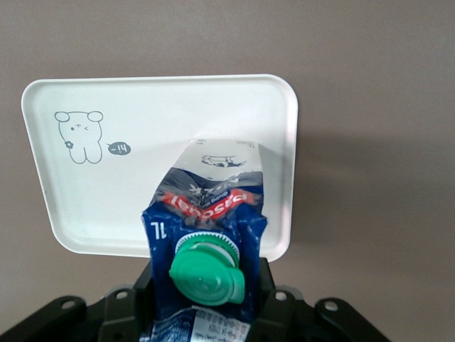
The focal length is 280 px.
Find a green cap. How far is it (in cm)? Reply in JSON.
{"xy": [204, 272], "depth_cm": 11.4}
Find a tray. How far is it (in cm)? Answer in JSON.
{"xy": [102, 169], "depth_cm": 33.3}
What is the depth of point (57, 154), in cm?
33.3
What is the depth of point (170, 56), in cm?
28.7
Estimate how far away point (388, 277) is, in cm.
34.1
